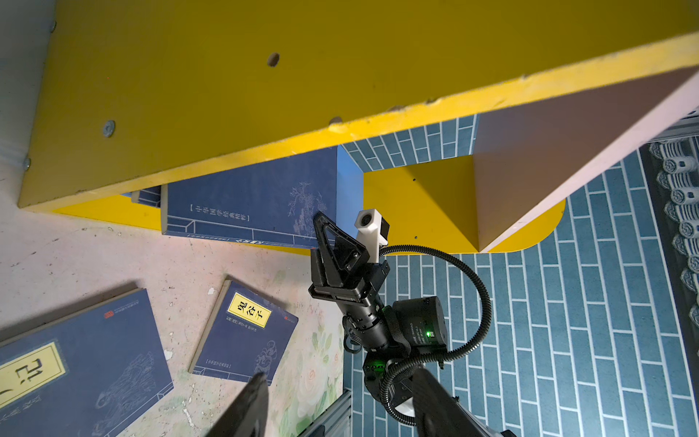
<question>With y measured upward from the image's bottom edge, which of the yellow label located at [251, 311] or the topmost navy book located at [258, 204] comes first when sorting by y ascending?</question>
<answer>The yellow label</answer>
<question>A robot ignoring depth compares the image sizes of the yellow label located at [251, 311] and the topmost navy book located at [258, 204]. Would it overestimate or underestimate the true size of the yellow label located at [251, 311] relative to the topmost navy book located at [258, 204]?</question>
<answer>Underestimate</answer>
<question>Relative to the yellow label located at [251, 311], which way, right or left in the camera view, is the gripper's sideways misalignment?</question>
<answer>Right</answer>
